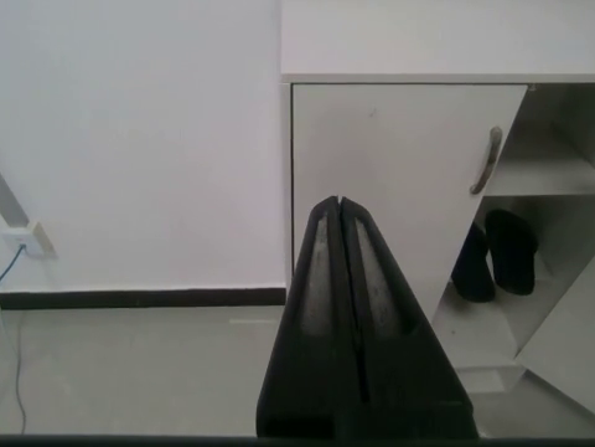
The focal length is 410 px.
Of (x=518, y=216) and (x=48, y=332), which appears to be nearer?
(x=518, y=216)

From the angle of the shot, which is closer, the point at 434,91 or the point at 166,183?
the point at 434,91

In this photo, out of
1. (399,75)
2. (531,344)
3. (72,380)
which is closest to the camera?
(399,75)

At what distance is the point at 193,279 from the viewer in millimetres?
1157

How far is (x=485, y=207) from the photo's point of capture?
3.180ft

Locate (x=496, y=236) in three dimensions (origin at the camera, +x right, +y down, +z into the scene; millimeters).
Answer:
(439, 29, 889)

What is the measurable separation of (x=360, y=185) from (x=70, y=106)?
602 mm

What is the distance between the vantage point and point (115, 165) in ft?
2.910

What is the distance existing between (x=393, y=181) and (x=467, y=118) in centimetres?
11.9

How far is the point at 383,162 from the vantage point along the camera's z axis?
1.695ft

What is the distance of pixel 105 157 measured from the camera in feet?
2.858

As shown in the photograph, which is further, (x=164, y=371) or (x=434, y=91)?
(x=164, y=371)

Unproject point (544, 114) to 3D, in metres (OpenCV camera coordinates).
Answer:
(0.512, -0.225, 0.831)

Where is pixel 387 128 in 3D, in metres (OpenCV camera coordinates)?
(0.106, -0.112, 0.483)

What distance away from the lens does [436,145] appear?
0.506 metres

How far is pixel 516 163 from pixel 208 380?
2.923 ft

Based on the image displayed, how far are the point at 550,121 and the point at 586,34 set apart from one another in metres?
0.364

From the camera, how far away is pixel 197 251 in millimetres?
1078

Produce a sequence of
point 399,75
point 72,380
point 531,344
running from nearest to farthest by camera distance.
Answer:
point 399,75
point 531,344
point 72,380

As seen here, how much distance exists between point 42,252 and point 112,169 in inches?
12.92

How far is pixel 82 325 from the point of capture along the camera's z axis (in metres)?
1.179

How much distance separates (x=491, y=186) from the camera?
0.660 meters

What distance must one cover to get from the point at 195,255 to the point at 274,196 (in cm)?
30.8
